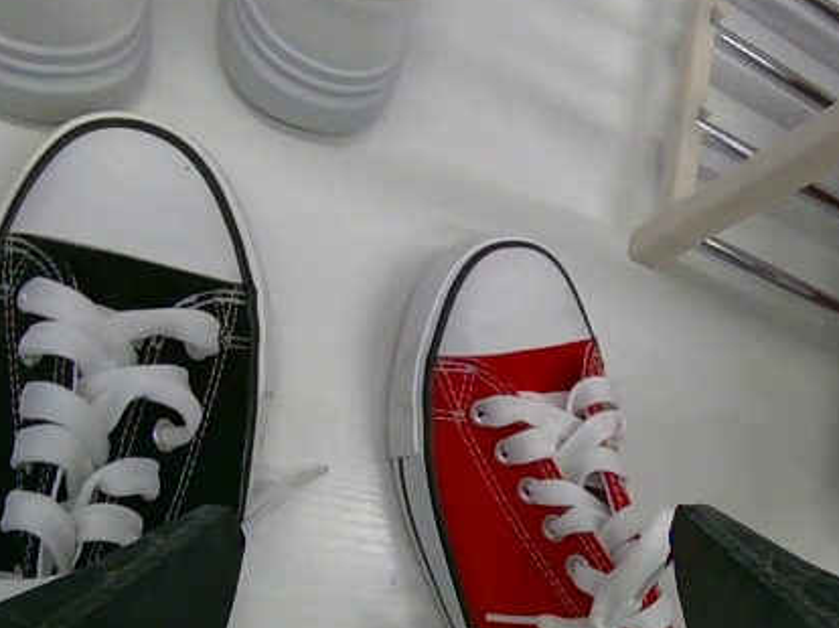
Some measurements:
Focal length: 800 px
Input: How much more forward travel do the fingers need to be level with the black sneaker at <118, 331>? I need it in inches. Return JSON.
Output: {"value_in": 3.2}
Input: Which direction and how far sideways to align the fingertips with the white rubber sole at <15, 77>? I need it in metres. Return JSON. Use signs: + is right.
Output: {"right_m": -0.143}
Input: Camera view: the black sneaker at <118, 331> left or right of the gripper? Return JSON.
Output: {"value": "left"}
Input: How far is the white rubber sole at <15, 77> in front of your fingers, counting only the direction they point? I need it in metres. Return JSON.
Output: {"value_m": 0.163}
